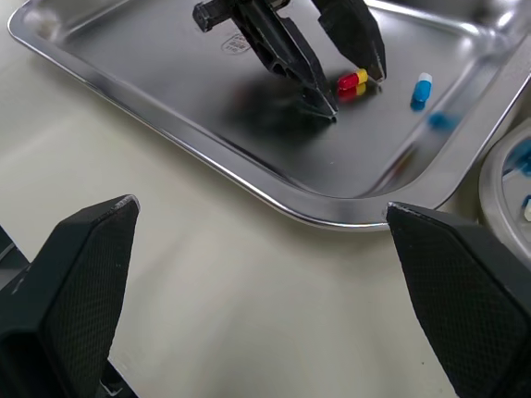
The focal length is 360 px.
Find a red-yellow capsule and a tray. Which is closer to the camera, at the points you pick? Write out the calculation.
Red-yellow capsule: at (349, 81), depth ≈ 19.9 cm
Tray: at (117, 26), depth ≈ 28.2 cm
Depths: 19.9 < 28.2
Closer: red-yellow capsule
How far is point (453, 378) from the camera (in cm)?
7.3
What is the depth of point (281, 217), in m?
0.159
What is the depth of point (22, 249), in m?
0.168
